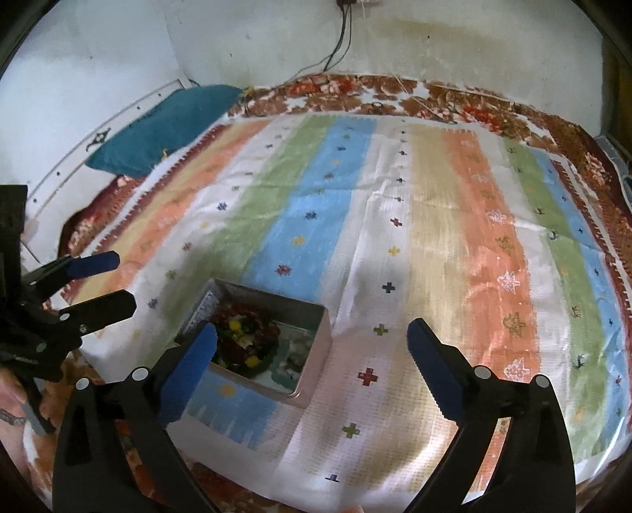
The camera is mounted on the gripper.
How much distance separates the camera from the surface at column 131, row 367? Use mm. A rough figure will do. Leave out the unit.
Answer:
248
Not the pixel distance, the real one: how far is the surface at column 183, row 233 from the surface at column 483, row 343? Use mm. A rough figure will do. Leave out the unit.
Answer:
516
How far does the camera sit from the surface at column 172, row 134? Use mm. A rough figure will do. Leave out the unit.
Answer:
683
distance camera the surface at column 483, row 343
Use mm. A rough figure will do. Leave out the unit.
Answer:
228
Report the depth value at the surface at column 261, row 77. Use mm. A rough figure will do. Leave out the unit.
Answer:
886
which one is more distant the surface at column 408, row 384 or the surface at column 492, row 96
Answer:
surface at column 492, row 96
